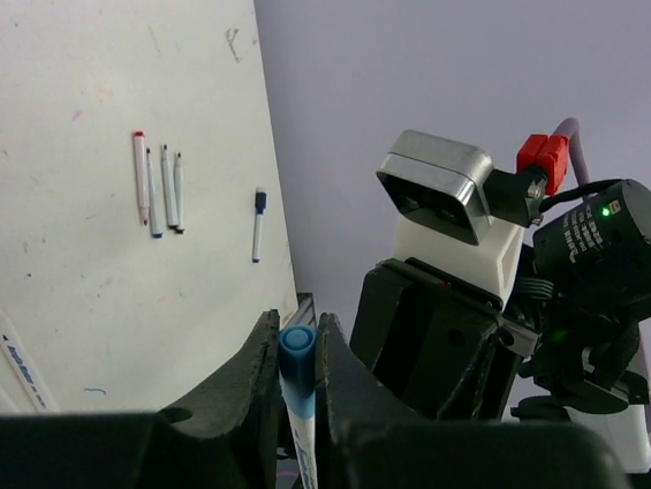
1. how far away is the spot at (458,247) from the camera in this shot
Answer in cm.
about 19.4cm
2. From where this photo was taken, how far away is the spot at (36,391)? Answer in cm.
about 31.5cm
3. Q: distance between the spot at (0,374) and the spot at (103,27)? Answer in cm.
about 29.0cm
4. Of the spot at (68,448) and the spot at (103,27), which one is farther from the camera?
the spot at (103,27)
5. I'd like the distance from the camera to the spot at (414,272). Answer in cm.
about 19.9cm
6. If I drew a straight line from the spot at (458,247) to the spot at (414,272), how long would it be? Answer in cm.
about 2.2cm
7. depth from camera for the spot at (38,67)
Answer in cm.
about 33.0cm
